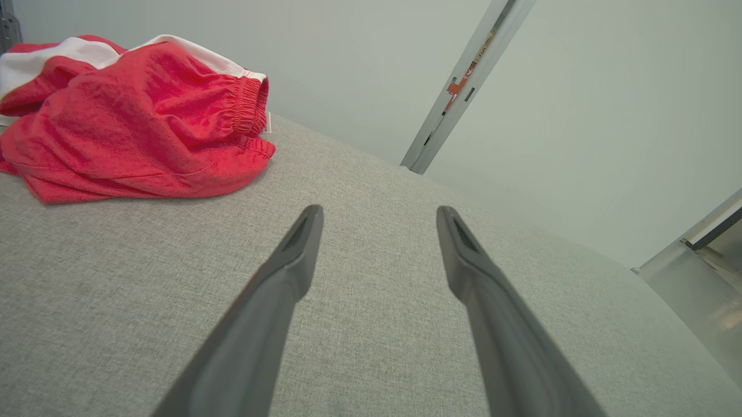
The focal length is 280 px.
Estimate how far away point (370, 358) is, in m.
0.20
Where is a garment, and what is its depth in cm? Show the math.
Location: (138, 122)
Edge pixels: (133, 48), (139, 198)
Span in pixels = √((139 - 133)² + (198 - 48)²) = 150 px
Real span ≈ 11.1 cm
Depth = focal length × real span / span in pixels = 280 × 11.1 / 150 = 20.7 cm
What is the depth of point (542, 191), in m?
0.84
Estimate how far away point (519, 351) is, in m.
0.06
